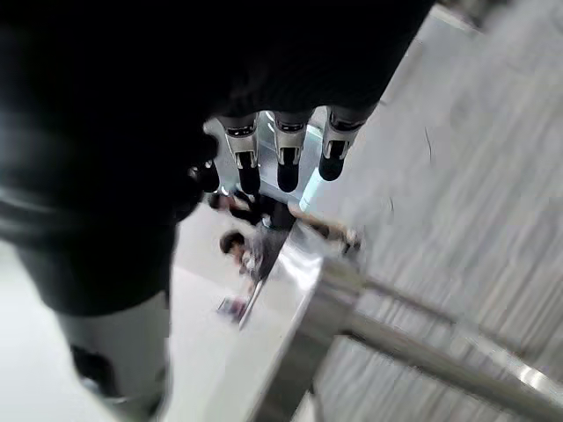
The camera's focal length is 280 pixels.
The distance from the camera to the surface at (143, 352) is 3.4in.
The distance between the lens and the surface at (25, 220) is 2.2in.
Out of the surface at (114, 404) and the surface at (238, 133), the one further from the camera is the surface at (238, 133).
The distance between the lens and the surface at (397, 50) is 2.5in.
